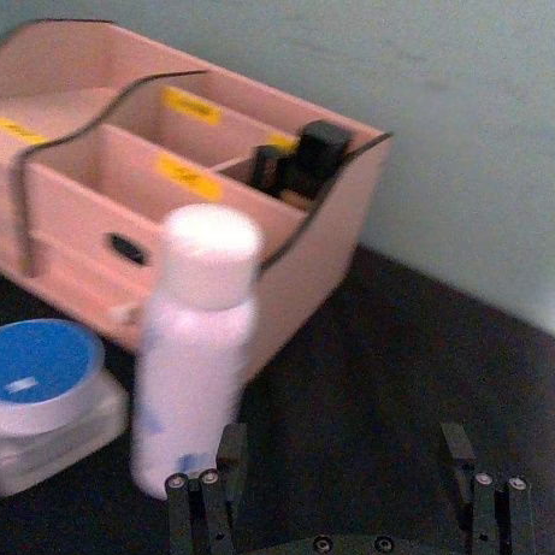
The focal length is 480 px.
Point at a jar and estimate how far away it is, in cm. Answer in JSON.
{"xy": [34, 385], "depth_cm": 20.7}
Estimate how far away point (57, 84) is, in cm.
39.6
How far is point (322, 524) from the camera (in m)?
0.250
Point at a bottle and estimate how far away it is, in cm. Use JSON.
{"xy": [199, 349], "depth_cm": 17.7}
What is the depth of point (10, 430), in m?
0.201
